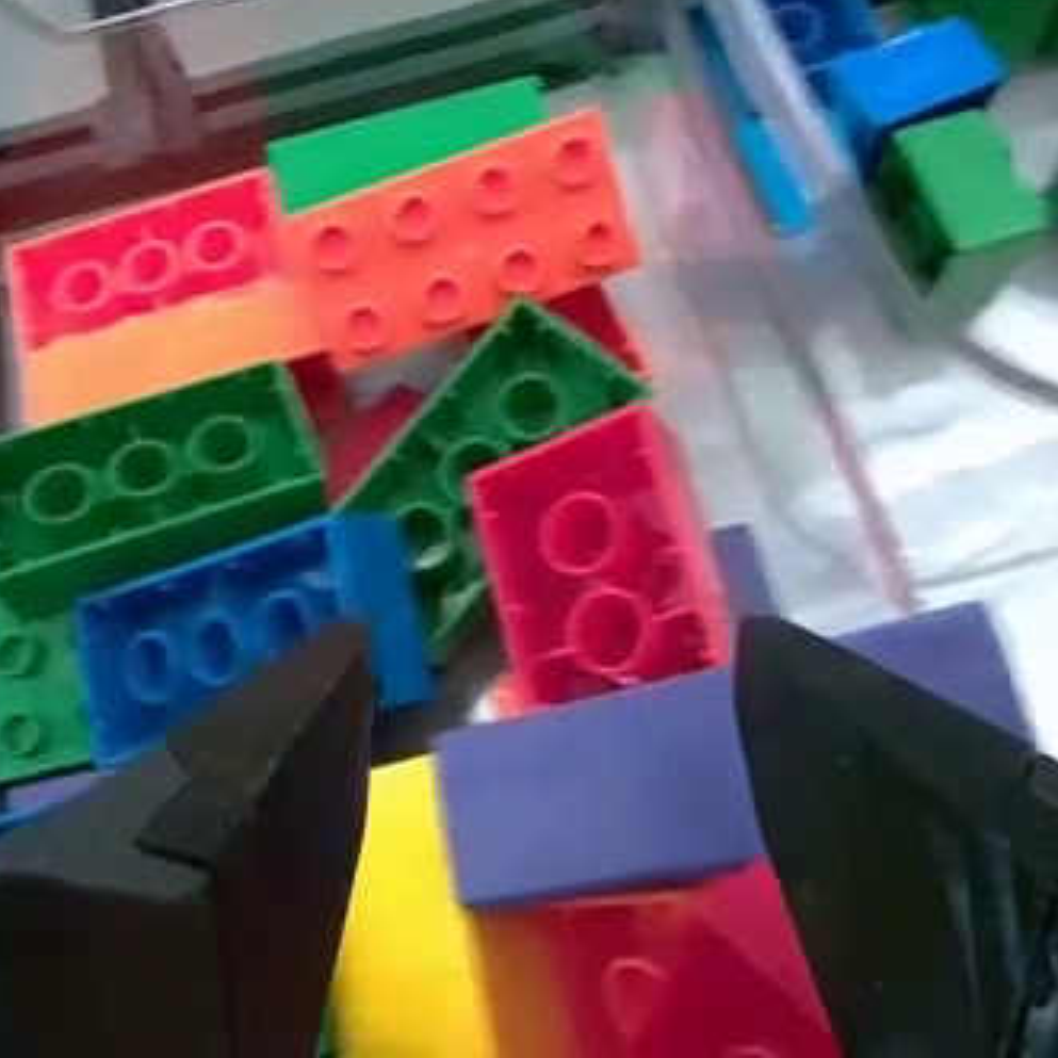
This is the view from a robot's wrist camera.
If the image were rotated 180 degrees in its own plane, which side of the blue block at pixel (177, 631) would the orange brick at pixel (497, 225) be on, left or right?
left
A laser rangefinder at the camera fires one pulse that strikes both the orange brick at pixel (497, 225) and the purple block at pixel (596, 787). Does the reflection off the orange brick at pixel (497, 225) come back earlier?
no
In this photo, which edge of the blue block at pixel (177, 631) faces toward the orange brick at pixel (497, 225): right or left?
right
